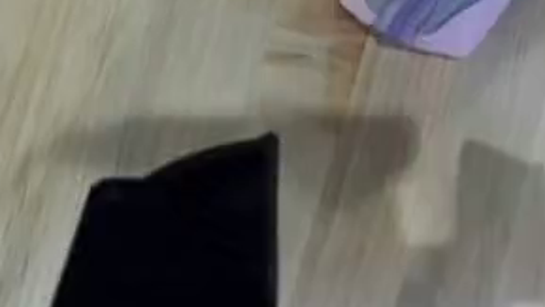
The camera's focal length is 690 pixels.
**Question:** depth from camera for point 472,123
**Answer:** Approximately 33.1 cm

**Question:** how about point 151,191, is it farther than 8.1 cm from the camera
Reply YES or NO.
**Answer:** YES

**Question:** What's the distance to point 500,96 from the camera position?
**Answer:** Approximately 33.2 cm

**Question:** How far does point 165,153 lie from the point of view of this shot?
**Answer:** Approximately 32.9 cm

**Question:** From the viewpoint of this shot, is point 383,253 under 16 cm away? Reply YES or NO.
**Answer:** NO

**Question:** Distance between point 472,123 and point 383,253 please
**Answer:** Approximately 7.6 cm

